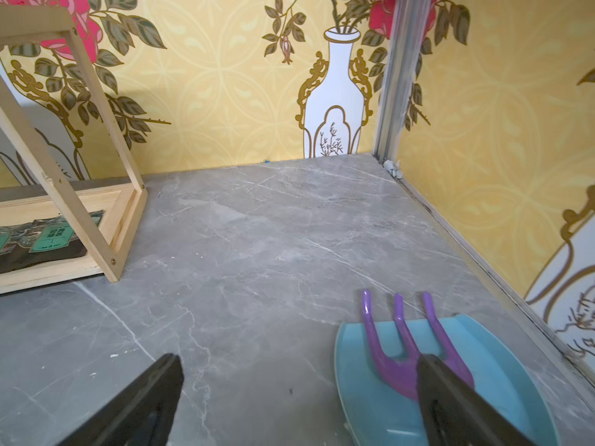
How much more distant than the purple rake at pixel x=395, y=372 is the point at x=298, y=327, in centimetres?
4.8 cm
what is distance of the blue scoop at pixel x=470, y=347 to the camera
(Unit: centimetres)
21.6 cm
the depth at the point at x=587, y=310, in centimetres?
24.7 cm
